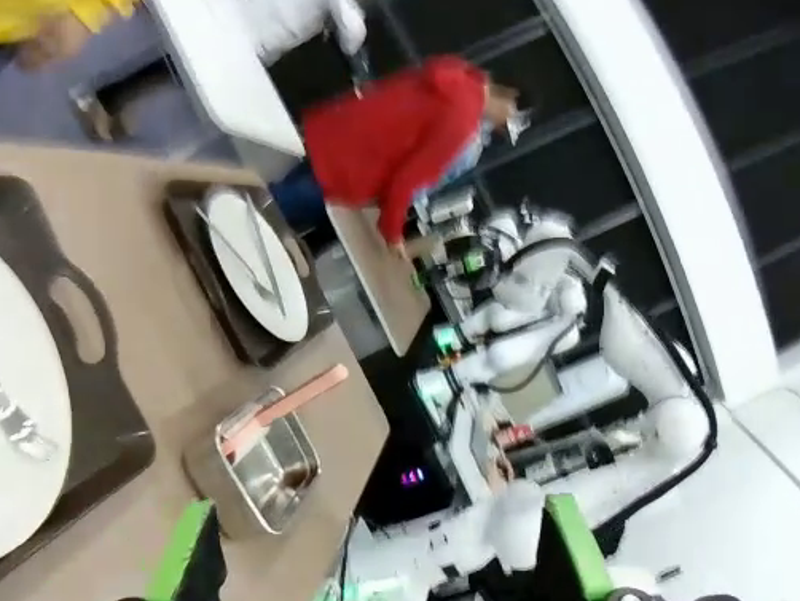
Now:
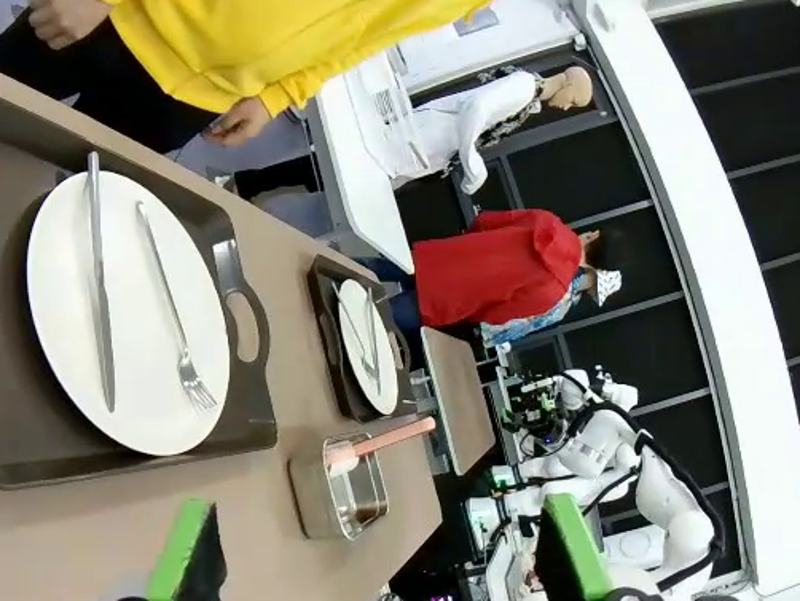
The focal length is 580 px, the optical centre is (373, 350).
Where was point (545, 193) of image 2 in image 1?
[436, 36]
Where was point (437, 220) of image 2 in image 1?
[326, 82]
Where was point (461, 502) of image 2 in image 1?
[408, 382]
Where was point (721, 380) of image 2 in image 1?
[651, 198]
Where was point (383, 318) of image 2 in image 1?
[271, 223]
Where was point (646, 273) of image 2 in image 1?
[555, 101]
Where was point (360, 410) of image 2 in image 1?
[262, 349]
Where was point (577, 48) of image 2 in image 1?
out of view
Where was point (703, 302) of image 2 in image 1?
[620, 122]
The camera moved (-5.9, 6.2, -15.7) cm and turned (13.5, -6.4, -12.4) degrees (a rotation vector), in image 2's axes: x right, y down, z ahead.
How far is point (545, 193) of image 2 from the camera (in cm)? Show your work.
Match in image 1: (436, 36)
Lens distortion: too large to triangulate
Depth ≈ 467.8 cm
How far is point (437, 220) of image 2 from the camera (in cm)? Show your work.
Match in image 1: (326, 82)
Lens distortion: too large to triangulate
Depth ≈ 508.6 cm
